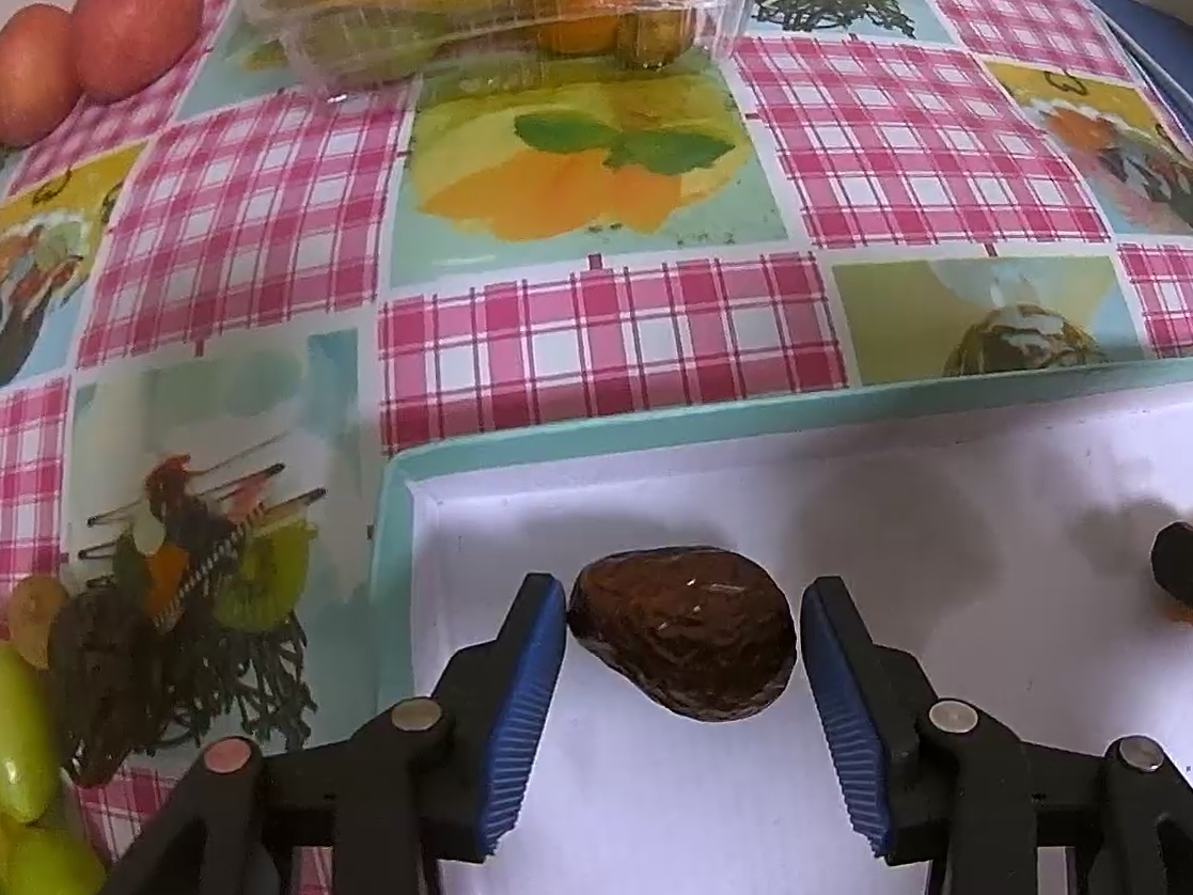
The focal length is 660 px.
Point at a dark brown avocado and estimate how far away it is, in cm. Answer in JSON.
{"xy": [686, 644], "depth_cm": 10.7}
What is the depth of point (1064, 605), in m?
0.143
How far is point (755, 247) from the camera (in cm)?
17.1
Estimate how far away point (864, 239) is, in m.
0.176
